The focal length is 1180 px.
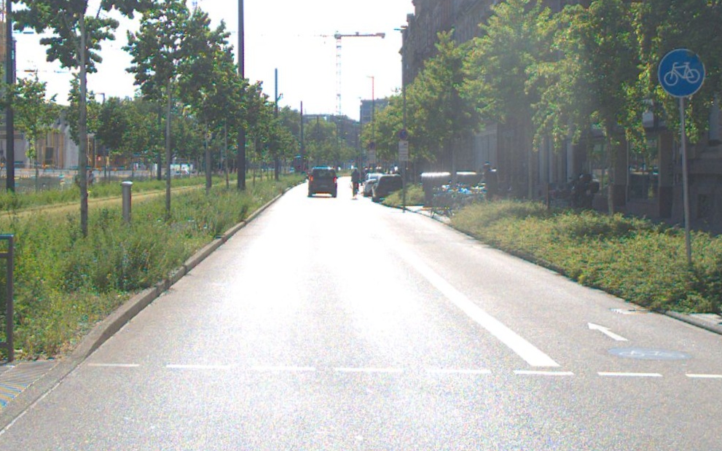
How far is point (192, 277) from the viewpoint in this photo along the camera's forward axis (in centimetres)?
1730

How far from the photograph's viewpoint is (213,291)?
1534 centimetres

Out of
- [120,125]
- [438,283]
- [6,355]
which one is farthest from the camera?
[120,125]

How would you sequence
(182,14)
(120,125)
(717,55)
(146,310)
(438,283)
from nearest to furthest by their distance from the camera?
(146,310)
(717,55)
(438,283)
(182,14)
(120,125)

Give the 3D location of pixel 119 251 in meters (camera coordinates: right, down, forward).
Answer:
(-2.96, 0.30, 14.41)

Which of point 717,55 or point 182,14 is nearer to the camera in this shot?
point 717,55

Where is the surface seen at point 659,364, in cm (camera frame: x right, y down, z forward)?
(253, 112, 1007)

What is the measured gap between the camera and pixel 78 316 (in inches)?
450

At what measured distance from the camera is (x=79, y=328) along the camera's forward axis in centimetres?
1092

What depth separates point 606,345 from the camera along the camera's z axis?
1124 centimetres

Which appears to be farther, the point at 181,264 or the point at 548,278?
the point at 548,278

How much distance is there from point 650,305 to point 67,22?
8.66 meters

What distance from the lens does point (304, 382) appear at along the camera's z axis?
885 centimetres

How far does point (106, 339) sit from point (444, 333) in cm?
337

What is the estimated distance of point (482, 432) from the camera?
7105 mm

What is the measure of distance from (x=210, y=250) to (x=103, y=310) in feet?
30.6

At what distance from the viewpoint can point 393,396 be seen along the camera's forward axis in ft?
27.6

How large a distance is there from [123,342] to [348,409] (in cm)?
350

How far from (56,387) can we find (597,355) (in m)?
4.80

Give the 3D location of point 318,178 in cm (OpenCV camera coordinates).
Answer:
(-272, -286, 7436)

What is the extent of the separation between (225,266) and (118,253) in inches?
215

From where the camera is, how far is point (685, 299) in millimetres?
14621
